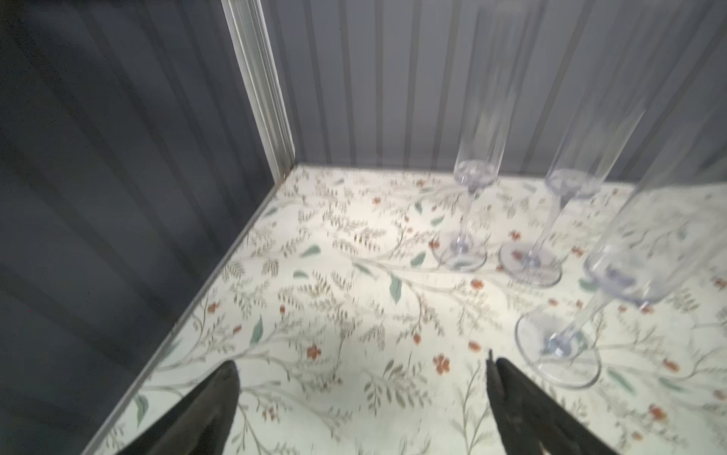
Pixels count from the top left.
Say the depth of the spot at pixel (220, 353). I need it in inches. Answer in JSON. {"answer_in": 10.5}
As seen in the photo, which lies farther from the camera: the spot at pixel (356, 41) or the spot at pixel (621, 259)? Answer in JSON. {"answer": "spot at pixel (356, 41)"}
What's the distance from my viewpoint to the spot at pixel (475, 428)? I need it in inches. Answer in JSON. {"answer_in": 8.3}
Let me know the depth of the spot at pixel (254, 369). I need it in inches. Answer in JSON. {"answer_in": 10.0}
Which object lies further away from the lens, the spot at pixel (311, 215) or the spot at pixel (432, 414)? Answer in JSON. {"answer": "spot at pixel (311, 215)"}
